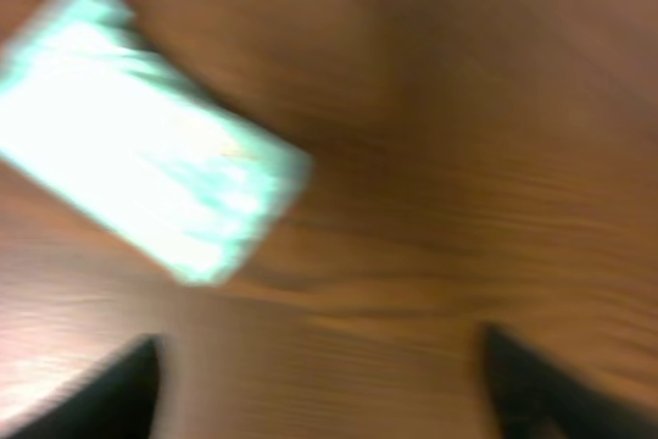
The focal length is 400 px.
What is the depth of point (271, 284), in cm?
22.4
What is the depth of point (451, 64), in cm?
24.5
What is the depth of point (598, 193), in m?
0.28
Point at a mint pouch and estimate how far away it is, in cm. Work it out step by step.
Position in the image: (82, 109)
Edges: (5, 46), (253, 246)
Apparent span = sqrt((253 - 5)**2 + (246 - 46)**2) = 319 px
Real span ~ 15.4 cm
Distance from the camera = focal length * real span / apparent span = 400 * 15.4 / 319 = 19.3 cm
